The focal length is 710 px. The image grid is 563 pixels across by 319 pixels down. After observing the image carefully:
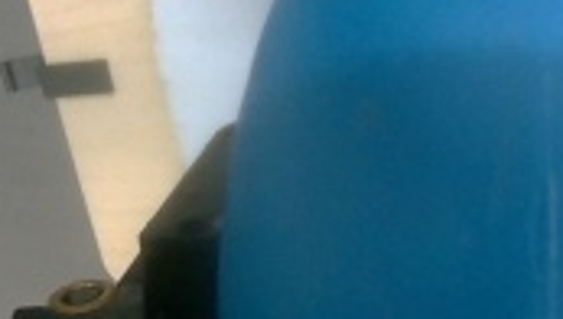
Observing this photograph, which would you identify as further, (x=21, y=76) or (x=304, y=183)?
(x=21, y=76)

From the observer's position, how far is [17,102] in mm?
1213

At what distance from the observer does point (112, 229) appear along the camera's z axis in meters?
0.49

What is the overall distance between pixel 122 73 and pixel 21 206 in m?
0.92

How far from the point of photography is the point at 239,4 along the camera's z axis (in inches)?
15.72

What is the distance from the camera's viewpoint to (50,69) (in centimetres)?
45.8

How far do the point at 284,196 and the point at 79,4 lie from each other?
0.39m

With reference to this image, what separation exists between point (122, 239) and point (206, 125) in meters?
0.11

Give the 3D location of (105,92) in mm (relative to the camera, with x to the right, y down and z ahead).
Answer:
(-104, -41, 453)

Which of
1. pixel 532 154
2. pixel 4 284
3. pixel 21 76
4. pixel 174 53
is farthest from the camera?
pixel 4 284

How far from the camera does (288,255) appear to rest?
0.228 ft

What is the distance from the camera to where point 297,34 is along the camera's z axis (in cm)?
7.6

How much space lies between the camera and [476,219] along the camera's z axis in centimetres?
6.2

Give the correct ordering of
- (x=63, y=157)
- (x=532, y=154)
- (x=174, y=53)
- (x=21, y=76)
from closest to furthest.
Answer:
(x=532, y=154) < (x=174, y=53) < (x=21, y=76) < (x=63, y=157)

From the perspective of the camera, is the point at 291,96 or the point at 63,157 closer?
the point at 291,96

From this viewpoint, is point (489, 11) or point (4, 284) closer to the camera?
point (489, 11)

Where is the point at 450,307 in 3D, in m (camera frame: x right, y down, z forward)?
(0.015, 0.013, 0.061)

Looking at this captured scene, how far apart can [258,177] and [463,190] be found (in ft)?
0.07

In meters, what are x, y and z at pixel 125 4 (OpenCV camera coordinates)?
(-0.088, -0.090, 0.427)

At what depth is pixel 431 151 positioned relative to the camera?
0.210ft

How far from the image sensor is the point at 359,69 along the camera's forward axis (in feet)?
0.23

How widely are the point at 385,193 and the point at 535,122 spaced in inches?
0.60
